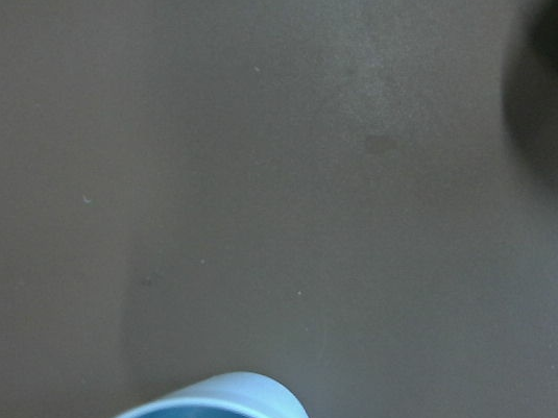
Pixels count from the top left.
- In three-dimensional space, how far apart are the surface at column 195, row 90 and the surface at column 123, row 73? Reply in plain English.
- Around 3.3 cm, point to point.
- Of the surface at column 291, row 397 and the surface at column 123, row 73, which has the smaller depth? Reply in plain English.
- That would be the surface at column 291, row 397.
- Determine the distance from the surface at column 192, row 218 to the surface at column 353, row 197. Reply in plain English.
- The distance is about 6.9 cm.
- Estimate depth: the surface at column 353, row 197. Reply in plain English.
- That's 20.4 cm.
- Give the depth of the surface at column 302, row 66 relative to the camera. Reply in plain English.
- Somewhere near 21.3 cm.
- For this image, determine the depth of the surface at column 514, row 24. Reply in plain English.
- Depth: 20.9 cm.
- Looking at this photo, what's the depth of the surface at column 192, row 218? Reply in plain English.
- I'd say 20.7 cm.
